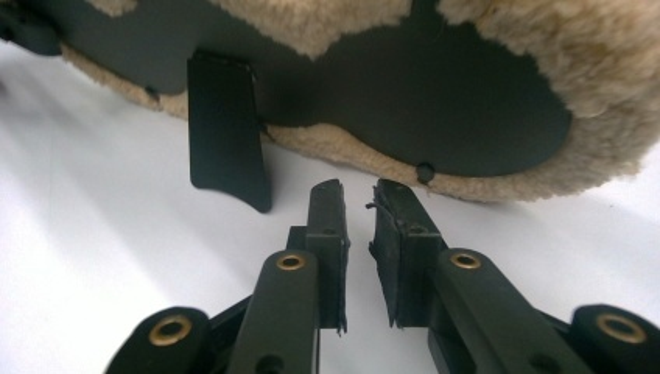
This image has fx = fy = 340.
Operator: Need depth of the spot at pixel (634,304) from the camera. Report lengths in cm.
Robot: 13.9 cm
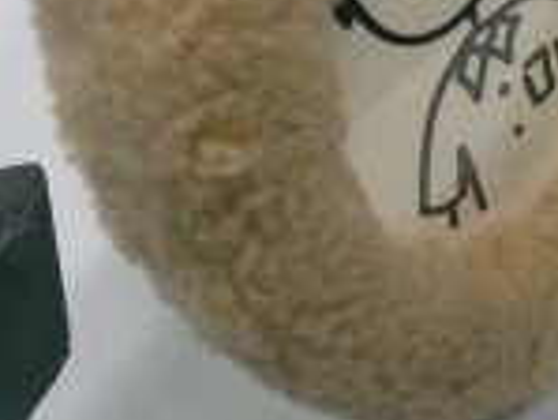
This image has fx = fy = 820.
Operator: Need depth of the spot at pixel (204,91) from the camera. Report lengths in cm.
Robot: 8.4 cm
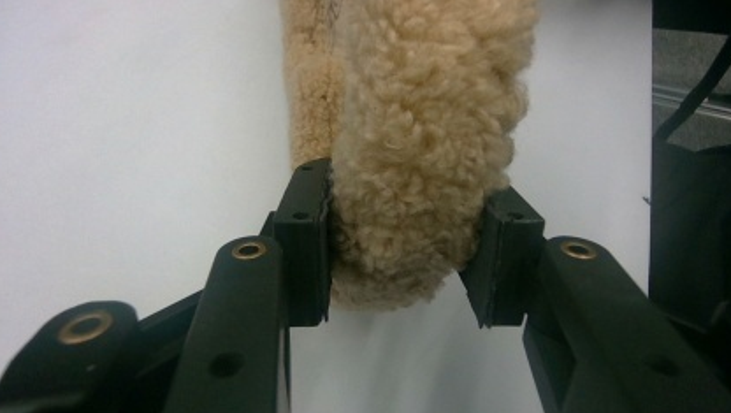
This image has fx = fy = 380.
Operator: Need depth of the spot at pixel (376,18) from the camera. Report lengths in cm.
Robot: 7.7 cm
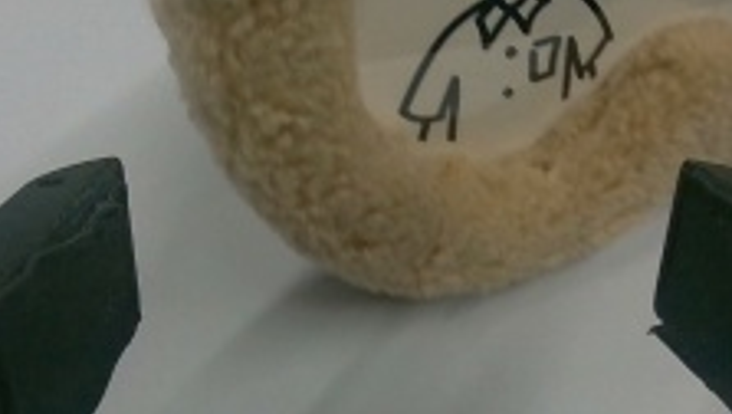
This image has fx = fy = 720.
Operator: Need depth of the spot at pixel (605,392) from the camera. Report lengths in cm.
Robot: 14.8 cm
